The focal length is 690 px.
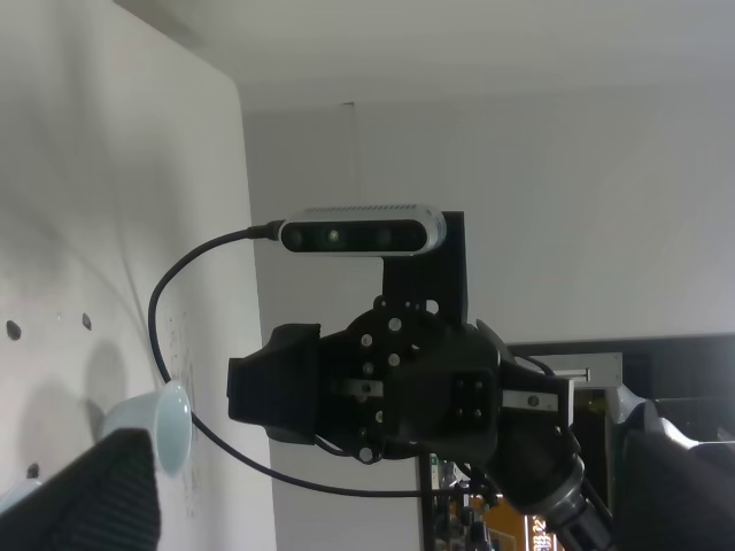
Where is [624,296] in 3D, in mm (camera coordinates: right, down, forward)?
(356, 28, 995)

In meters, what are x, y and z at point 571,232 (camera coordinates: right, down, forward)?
(0.277, -0.062, 0.978)

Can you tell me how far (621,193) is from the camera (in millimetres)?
965

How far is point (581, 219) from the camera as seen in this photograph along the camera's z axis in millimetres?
974

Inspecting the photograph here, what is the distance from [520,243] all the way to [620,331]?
0.642 feet

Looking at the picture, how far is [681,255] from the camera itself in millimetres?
977

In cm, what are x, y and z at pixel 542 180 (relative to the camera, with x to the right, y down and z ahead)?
(23.3, -13.3, 96.4)

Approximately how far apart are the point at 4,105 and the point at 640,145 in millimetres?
836

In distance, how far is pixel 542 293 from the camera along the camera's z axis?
3.269 feet

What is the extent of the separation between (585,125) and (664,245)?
202 millimetres

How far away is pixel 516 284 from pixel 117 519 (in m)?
0.936

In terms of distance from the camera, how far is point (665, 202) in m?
0.963

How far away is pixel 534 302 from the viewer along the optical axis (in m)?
0.999

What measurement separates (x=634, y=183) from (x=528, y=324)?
0.794 ft

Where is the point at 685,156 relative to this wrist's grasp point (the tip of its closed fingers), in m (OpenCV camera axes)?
(0.416, -0.192, 0.824)

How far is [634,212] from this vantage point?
3.179 feet

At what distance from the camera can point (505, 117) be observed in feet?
3.087

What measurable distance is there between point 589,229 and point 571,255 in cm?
4.4

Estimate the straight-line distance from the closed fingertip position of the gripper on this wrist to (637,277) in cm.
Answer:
94.0

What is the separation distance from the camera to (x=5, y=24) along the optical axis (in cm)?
30.3
